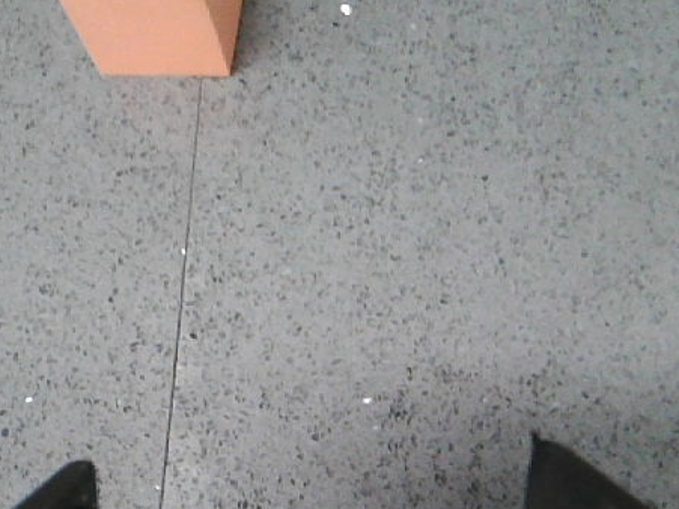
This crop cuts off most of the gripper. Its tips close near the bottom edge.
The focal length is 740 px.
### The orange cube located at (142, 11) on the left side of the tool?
Yes.

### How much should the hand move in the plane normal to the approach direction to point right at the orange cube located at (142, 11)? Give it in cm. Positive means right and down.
-6.8, -7.6

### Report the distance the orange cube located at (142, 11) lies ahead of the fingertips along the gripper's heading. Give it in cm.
22.6

